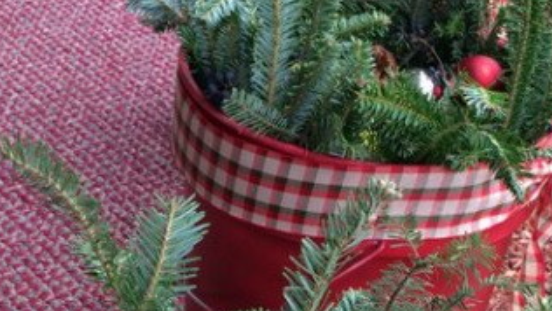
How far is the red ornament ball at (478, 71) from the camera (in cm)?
170.0
